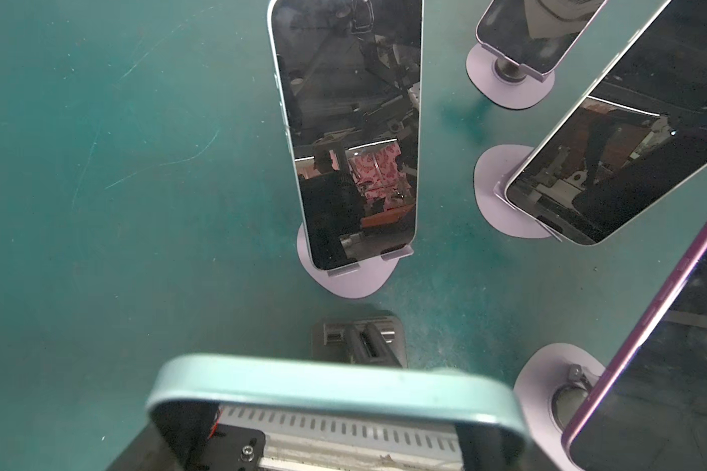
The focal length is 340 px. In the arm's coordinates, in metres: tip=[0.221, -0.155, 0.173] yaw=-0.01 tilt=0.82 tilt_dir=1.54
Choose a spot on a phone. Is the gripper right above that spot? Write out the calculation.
Phone: pixel (703, 386)
Where the gripper would land: (313, 368)
Error right in the picture ≈ 0.187 m
Error up in the picture ≈ -0.003 m
Picture right, in the arm's axes = (cos(yaw), sin(yaw)) = (cos(-0.01), sin(-0.01)) = (1.000, -0.010)
Picture up, in the arm's axes = (-sin(yaw), cos(yaw)) = (0.010, 1.000)
Move = error right * picture right + error up * picture up = 0.187 * (1.000, -0.010) + (-0.003) * (0.010, 1.000) = (0.187, -0.005) m
New position = tip + move = (0.221, -0.155) + (0.187, -0.005) = (0.408, -0.160) m
Distance to move = sqrt(0.187^2 + (-0.005)^2) = 0.187 m
Lined up (within 0.02 m)? 0.187 >= 0.02, so no
